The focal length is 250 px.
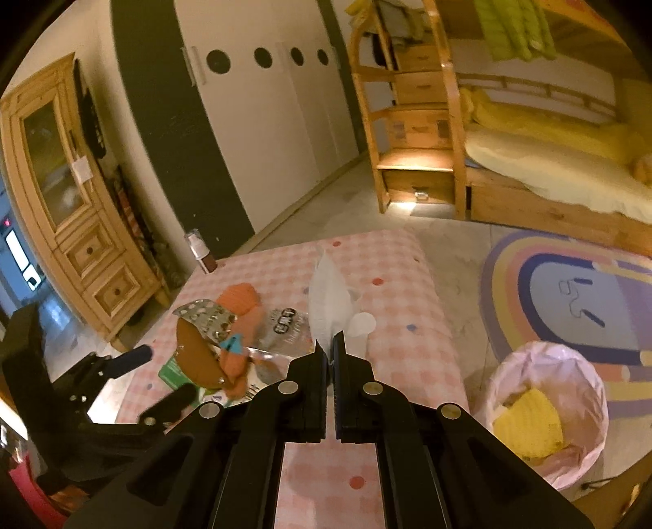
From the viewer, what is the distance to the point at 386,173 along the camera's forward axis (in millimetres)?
1318

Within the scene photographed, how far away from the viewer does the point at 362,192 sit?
166.9cm

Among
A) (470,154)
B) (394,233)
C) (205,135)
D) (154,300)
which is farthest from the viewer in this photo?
(154,300)

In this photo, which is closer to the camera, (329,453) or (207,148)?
(329,453)

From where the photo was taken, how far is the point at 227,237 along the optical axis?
4.070 feet

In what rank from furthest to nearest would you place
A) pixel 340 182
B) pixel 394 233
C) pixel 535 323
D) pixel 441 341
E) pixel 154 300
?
1. pixel 340 182
2. pixel 154 300
3. pixel 535 323
4. pixel 394 233
5. pixel 441 341

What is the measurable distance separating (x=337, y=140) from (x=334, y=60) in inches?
32.76

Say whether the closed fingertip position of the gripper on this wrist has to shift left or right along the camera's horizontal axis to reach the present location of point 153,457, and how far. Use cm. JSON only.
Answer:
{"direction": "left", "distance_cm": 4.9}

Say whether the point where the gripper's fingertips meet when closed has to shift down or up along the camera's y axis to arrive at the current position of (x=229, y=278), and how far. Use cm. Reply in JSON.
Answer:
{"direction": "up", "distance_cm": 3.4}

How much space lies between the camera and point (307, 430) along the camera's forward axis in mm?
66

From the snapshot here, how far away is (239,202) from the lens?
1.262 meters

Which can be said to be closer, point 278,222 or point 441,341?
point 441,341

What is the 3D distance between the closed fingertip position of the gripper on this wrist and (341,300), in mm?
25

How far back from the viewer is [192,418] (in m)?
0.060

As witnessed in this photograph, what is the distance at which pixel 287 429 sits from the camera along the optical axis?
0.218 ft

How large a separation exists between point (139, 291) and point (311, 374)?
128.8 centimetres

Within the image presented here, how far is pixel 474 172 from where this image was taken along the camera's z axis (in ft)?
3.096

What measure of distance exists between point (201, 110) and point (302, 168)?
85.3 cm

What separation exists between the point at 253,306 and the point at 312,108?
71.59 inches

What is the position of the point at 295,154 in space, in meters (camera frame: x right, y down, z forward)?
(-0.228, -0.831, 1.556)

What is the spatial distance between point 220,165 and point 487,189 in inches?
51.45

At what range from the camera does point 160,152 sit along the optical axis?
80.8 cm

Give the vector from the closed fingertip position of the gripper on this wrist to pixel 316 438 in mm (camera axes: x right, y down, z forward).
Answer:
(-5, 14, -62)

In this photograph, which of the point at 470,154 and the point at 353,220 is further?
the point at 353,220

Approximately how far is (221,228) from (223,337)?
3.461 ft

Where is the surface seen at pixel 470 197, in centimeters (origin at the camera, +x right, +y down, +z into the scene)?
(70.7, -39.7, 107.3)

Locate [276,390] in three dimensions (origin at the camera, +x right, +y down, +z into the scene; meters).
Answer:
(-0.018, 0.038, 0.078)
